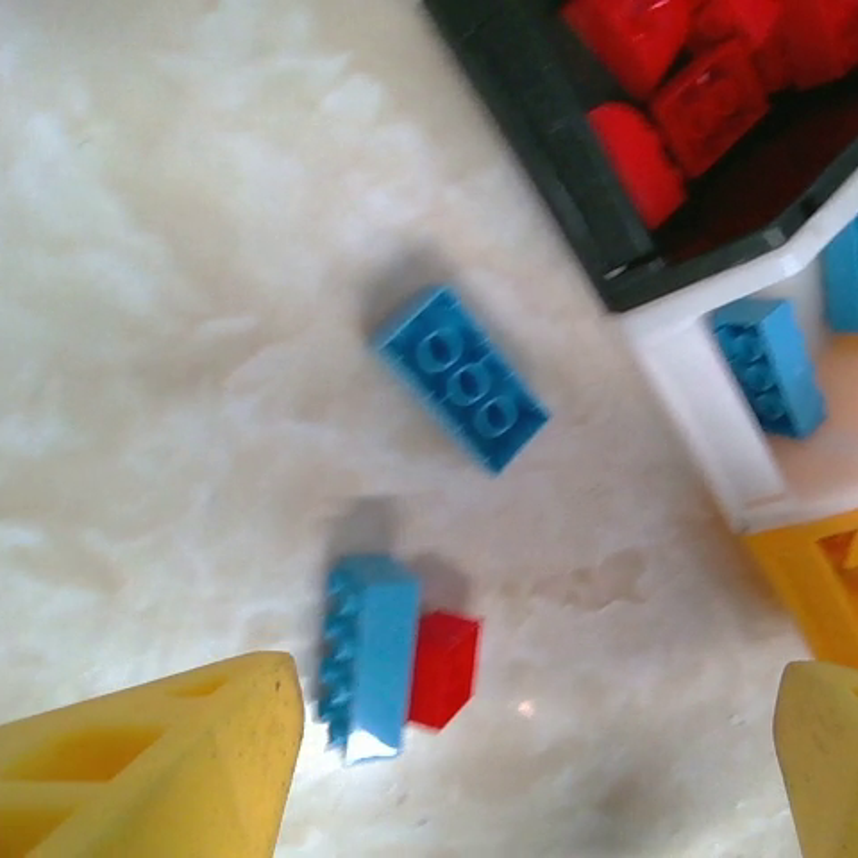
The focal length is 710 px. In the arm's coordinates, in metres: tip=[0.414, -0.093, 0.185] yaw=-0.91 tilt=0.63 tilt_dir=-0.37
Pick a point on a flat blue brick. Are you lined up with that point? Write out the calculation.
Flat blue brick: pixel (456, 376)
Going straight down, the gripper lands at: (273, 474)
Gap right in the image ≈ 0.057 m
Gap up in the image ≈ 0.033 m
Image right, in the arm's axes = (cos(yaw), sin(yaw)) = (cos(-0.91), sin(-0.91)) = (0.614, -0.790)
Image up, in the arm's axes = (-sin(yaw), cos(yaw)) = (0.790, 0.614)
Move = gap right · image right + gap up · image up = 0.057 · (0.614, -0.790) + 0.033 · (0.790, 0.614) = (0.061, -0.025) m
Goal = tip + move = (0.414, -0.093) + (0.061, -0.025) = (0.475, -0.118) m
Distance to move = √(0.061² + (-0.025)²) = 0.066 m
Lined up (within 0.02 m)? 0.066 ≥ 0.02, so no
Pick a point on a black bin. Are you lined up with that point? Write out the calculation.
Black bin: pixel (512, 90)
Going straight down, the gripper lands at: (273, 474)
Gap right in the image ≈ 0.069 m
Gap up in the image ≈ 0.123 m
Image right, in the arm's axes = (cos(yaw), sin(yaw)) = (cos(-0.91), sin(-0.91)) = (0.614, -0.790)
Image up, in the arm's axes = (-sin(yaw), cos(yaw)) = (0.790, 0.614)
Move = gap right · image right + gap up · image up = 0.069 · (0.614, -0.790) + 0.123 · (0.790, 0.614) = (0.140, 0.021) m
Goal = tip + move = (0.414, -0.093) + (0.140, 0.021) = (0.554, -0.072) m
Distance to move = √(0.140² + 0.021²) = 0.142 m
Lined up (within 0.02 m)? 0.142 ≥ 0.02, so no
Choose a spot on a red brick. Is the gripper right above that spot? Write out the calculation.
Red brick: pixel (444, 667)
Going straight down, the gripper lands at: (273, 474)
Gap right in the image ≈ 0.046 m
Gap up in the image ≈ -0.066 m
Image right, in the arm's axes = (cos(yaw), sin(yaw)) = (cos(-0.91), sin(-0.91)) = (0.614, -0.790)
Image up, in the arm's axes = (-sin(yaw), cos(yaw)) = (0.790, 0.614)
Move = gap right · image right + gap up · image up = 0.046 · (0.614, -0.790) + (-0.066) · (0.790, 0.614) = (-0.024, -0.077) m
Goal = tip + move = (0.414, -0.093) + (-0.024, -0.077) = (0.390, -0.170) m
Distance to move = √((-0.024)² + (-0.077)²) = 0.081 m
Lined up (within 0.02 m)? 0.081 ≥ 0.02, so no
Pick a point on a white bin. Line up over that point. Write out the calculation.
White bin: pixel (690, 385)
Going straight down, the gripper lands at: (273, 474)
Gap right in the image ≈ 0.147 m
Gap up in the image ≈ 0.028 m
Image right, in the arm's axes = (cos(yaw), sin(yaw)) = (cos(-0.91), sin(-0.91)) = (0.614, -0.790)
Image up, in the arm's axes = (-sin(yaw), cos(yaw)) = (0.790, 0.614)
Move = gap right · image right + gap up · image up = 0.147 · (0.614, -0.790) + 0.028 · (0.790, 0.614) = (0.112, -0.099) m
Goal = tip + move = (0.414, -0.093) + (0.112, -0.099) = (0.526, -0.192) m
Distance to move = √(0.112² + (-0.099)²) = 0.149 m
Lined up before the move (within 0.02 m)? 0.149 ≥ 0.02, so no
